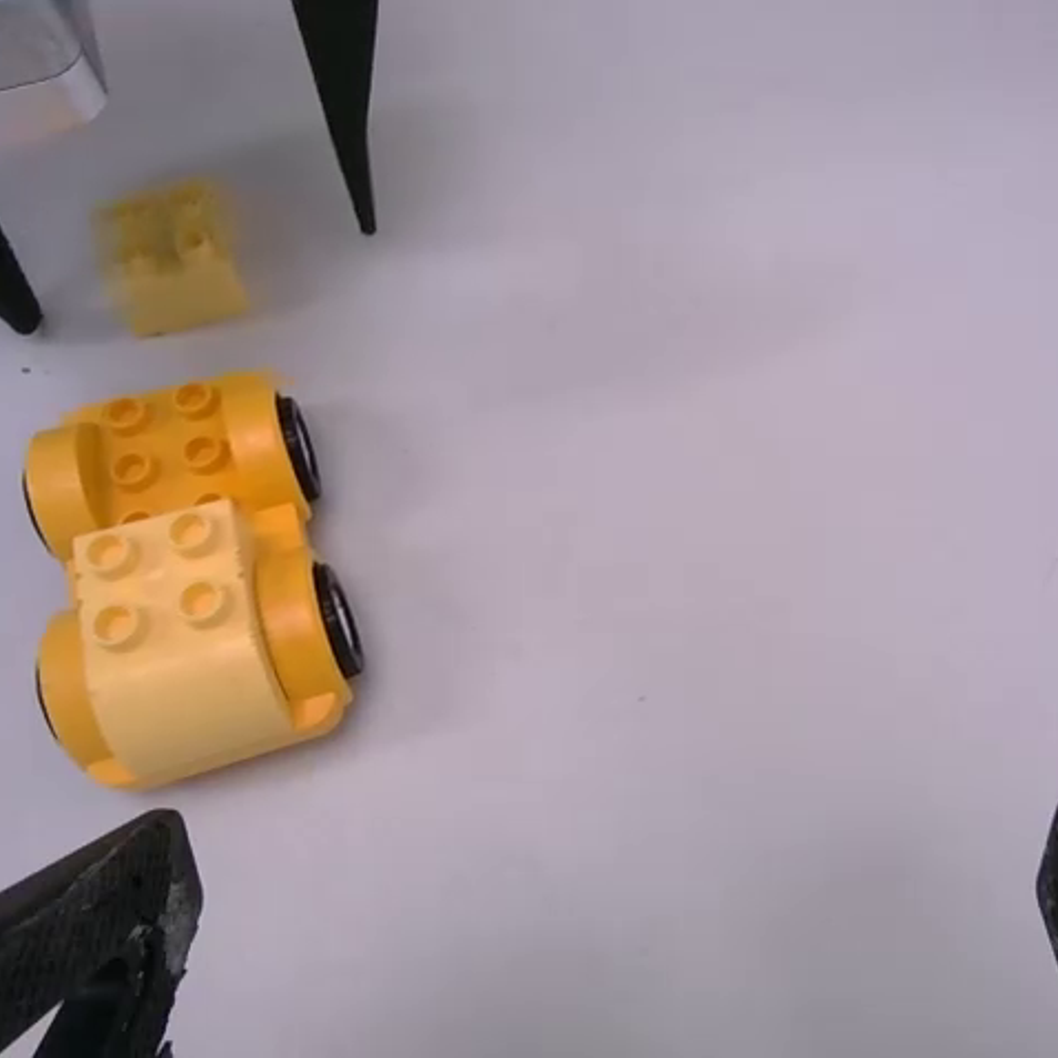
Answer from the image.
Let me know the depth of the paler yellow block at pixel <167, 244>.
Options: 9 inches | 5 inches
9 inches
